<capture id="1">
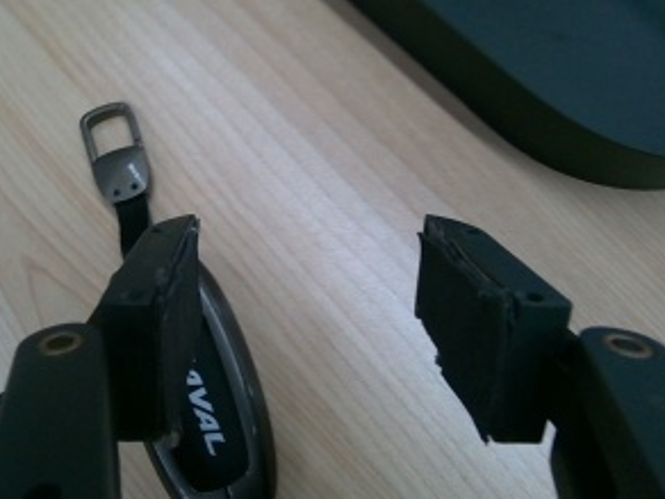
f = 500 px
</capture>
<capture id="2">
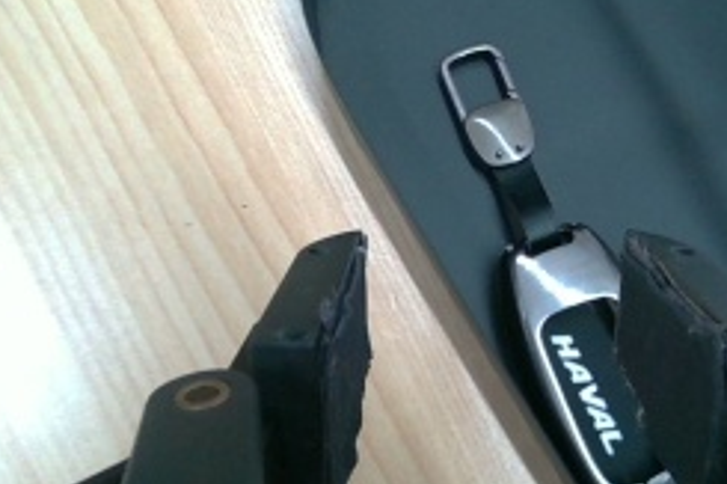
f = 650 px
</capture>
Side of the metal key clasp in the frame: right.
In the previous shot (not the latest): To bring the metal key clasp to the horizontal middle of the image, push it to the right.
